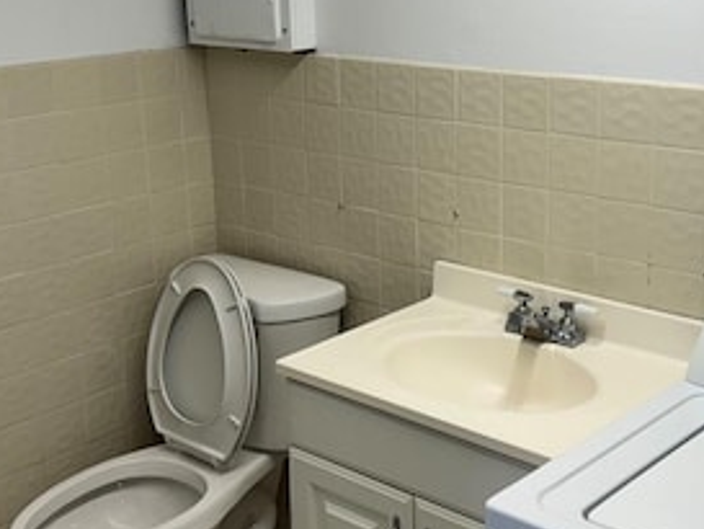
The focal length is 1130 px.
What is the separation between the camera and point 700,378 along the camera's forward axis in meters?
1.66

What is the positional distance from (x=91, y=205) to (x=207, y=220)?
334 mm

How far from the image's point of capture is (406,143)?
229cm

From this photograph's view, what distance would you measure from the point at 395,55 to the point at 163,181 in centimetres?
67

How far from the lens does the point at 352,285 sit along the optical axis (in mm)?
2488

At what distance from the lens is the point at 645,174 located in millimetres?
1928

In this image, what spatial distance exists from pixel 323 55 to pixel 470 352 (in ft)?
2.38

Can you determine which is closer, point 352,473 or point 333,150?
point 352,473

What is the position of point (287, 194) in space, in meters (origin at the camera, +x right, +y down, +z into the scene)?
(-0.14, -0.16, 2.57)

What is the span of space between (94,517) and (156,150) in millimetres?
811

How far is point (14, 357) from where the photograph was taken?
2434 mm

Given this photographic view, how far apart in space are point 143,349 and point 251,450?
0.41m

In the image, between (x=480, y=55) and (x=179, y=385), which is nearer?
(x=480, y=55)

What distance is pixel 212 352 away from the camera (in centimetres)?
244

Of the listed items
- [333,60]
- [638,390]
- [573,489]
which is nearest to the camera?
[573,489]

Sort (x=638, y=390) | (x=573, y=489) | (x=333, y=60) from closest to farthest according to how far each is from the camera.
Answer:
1. (x=573, y=489)
2. (x=638, y=390)
3. (x=333, y=60)

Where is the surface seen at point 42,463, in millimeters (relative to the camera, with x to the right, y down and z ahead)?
(-674, 432, 2537)

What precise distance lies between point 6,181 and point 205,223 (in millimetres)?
534

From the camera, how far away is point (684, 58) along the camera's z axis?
184 cm

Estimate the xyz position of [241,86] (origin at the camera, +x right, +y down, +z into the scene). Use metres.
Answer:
(-0.25, -0.41, 2.58)

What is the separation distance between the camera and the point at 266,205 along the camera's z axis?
2.62m

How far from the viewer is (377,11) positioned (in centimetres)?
228

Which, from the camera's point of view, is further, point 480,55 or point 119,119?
point 119,119
